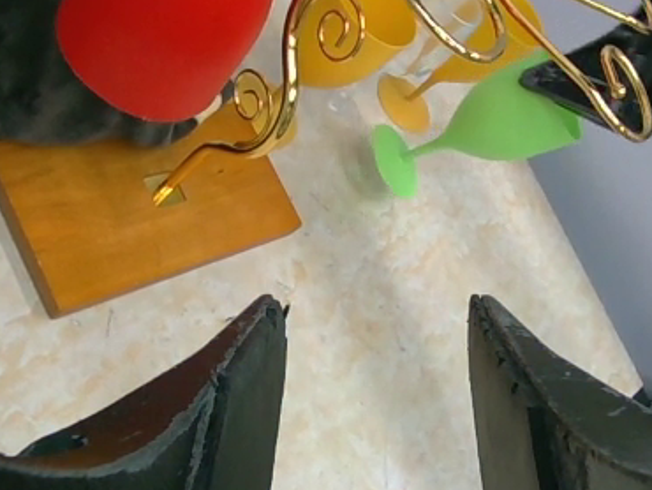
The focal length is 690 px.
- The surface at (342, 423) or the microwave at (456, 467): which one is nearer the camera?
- No microwave in view
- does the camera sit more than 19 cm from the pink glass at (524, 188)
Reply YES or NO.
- Pink glass not visible
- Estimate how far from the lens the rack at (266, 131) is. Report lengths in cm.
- 41.4 cm
